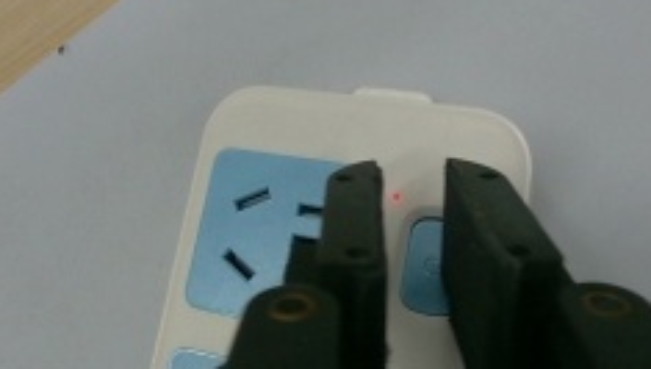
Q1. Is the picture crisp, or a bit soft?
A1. The picture is a bit soft and grainy, with little fine detail.

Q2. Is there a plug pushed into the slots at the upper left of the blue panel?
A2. No, those slots are empty.

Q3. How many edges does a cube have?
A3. Twelve edges

Q4. Which one is more distant from the lens: the surface at x=145, y=123 or the power strip at x=358, y=134?
A4. the surface at x=145, y=123

Q5. How far back from the lens is the surface at x=209, y=129?
A5. 0.135 m

Q6. how far apart the power strip at x=358, y=134 and the surface at x=209, y=129
A6. 0.034 m

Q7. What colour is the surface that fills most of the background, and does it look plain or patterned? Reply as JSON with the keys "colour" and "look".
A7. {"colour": "grey", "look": "plain"}

